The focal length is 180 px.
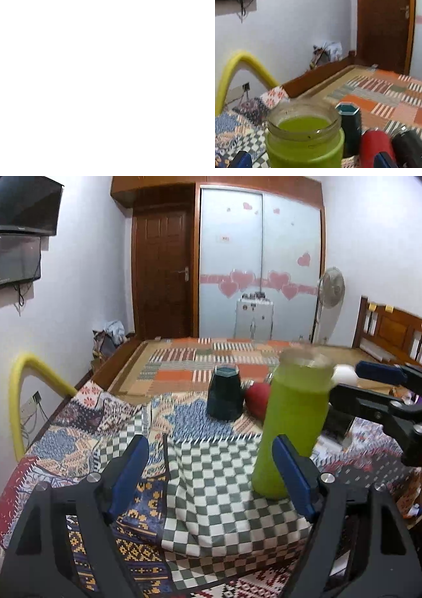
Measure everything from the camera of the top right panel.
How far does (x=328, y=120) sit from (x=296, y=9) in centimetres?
173.1

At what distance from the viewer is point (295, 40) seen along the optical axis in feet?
5.70

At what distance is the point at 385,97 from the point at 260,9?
3.639 feet

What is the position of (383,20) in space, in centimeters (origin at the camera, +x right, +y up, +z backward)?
(96.3, 95.9, -246.7)

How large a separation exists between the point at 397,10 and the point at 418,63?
0.90 m

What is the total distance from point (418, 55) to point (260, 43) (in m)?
1.67

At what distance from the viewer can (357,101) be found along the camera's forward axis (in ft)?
2.97

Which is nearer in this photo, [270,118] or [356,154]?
[270,118]

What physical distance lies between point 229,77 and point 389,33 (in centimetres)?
223.9

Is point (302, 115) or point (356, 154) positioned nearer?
point (302, 115)

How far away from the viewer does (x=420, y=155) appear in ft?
0.76

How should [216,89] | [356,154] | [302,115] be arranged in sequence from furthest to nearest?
[216,89], [356,154], [302,115]

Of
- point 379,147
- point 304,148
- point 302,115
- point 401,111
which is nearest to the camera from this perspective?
point 304,148

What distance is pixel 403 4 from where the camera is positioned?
7.231 ft

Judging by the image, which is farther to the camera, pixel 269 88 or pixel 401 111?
pixel 269 88

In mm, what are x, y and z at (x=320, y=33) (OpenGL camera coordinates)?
(22, 600, -2080)

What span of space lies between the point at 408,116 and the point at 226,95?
116.7 cm

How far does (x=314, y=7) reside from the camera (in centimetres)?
188.2

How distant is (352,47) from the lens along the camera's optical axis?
291.7cm

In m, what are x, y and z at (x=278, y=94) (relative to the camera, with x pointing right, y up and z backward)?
(-0.175, -0.043, -0.783)

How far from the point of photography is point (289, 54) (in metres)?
1.71

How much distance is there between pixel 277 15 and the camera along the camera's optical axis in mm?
1466

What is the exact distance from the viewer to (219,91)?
1.12 m
